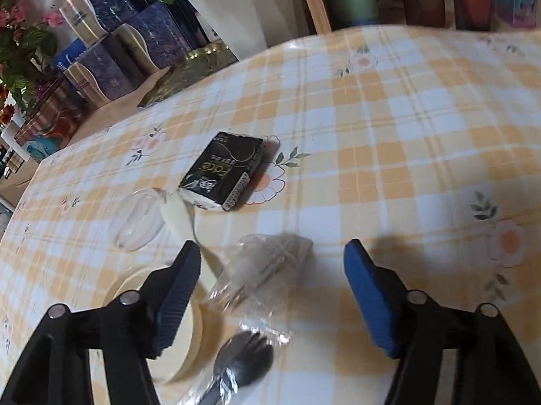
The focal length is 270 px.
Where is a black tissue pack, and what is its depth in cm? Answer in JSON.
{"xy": [225, 172], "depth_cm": 19.7}
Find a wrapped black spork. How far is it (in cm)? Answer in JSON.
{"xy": [225, 382], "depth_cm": 11.6}
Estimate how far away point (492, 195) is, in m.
0.13
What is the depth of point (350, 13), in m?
0.29
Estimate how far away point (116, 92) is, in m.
0.60
